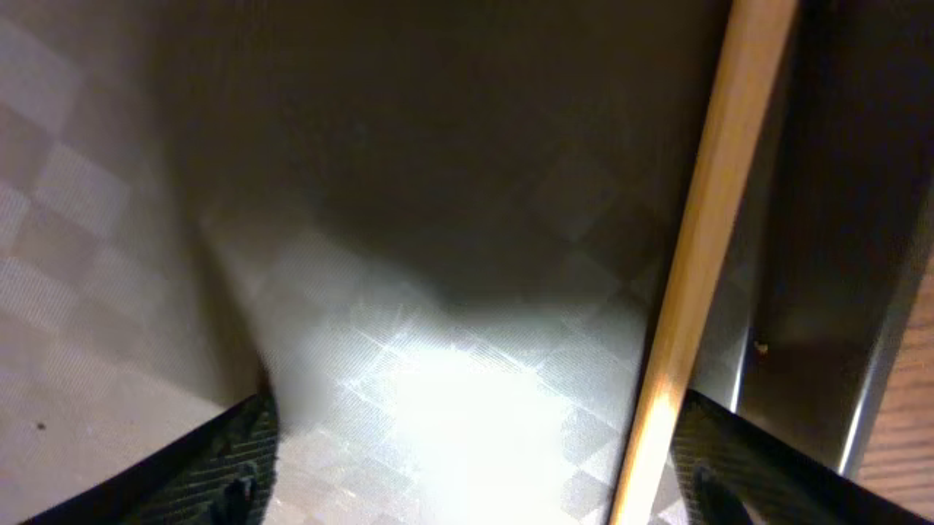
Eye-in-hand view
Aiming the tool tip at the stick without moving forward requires 2 inches right and 3 inches up.
